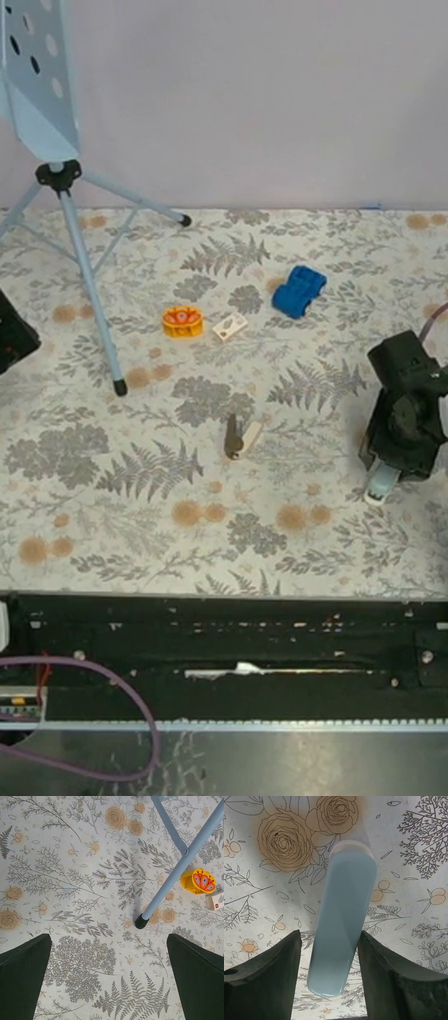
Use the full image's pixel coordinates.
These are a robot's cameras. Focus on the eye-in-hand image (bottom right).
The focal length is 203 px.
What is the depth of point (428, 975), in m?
0.067
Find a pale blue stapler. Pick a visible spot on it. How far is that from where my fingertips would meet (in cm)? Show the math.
Where the fingertips would meet: pixel (329, 935), depth ≈ 14.9 cm
Pale blue stapler: pixel (342, 922), depth ≈ 12.1 cm
Forward = object depth - fingertip depth = 12.1 - 14.9 = -2.8 cm
Right of the fingertips ≈ 0.8 cm
Down from the fingertips ≈ -1.1 cm
Total distance = √(forward² + right² + down²) = √((-2.8)² + 0.8² + (-1.1)²) = 3.1 cm
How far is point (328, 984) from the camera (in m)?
0.139
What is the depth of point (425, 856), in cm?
13.7
